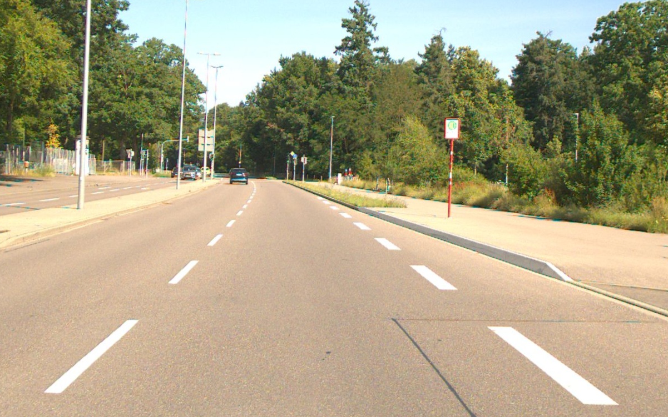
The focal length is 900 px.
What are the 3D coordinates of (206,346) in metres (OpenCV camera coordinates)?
(-1.10, 1.14, 7.81)

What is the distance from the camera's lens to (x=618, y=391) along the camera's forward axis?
6.63 metres

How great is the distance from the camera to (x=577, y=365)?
7561 mm

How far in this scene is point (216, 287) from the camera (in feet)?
38.7

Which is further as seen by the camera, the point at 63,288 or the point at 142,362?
the point at 63,288

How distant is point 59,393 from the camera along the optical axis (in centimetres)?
612

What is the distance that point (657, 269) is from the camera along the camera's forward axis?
14.5m

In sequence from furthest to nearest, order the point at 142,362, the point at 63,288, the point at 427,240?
the point at 427,240 > the point at 63,288 > the point at 142,362

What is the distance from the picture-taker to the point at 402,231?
2404cm

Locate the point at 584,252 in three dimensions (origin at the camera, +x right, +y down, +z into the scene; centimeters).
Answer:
(480, 80, 1731)

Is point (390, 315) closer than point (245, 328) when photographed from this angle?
No

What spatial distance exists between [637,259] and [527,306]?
20.4ft

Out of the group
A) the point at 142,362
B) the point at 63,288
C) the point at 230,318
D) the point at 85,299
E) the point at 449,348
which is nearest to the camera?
the point at 142,362

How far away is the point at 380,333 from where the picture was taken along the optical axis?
873 centimetres

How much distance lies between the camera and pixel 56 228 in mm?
20819

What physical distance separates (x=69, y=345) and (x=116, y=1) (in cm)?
5339

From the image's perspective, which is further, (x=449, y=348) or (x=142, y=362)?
(x=449, y=348)

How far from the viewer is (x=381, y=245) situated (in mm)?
18983

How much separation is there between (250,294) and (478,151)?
166 feet

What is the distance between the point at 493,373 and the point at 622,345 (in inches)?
79.8

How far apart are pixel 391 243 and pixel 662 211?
38.7ft

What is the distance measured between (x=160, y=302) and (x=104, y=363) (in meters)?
3.33

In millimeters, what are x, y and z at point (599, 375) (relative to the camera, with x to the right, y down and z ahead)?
(2105, 1257, 7211)
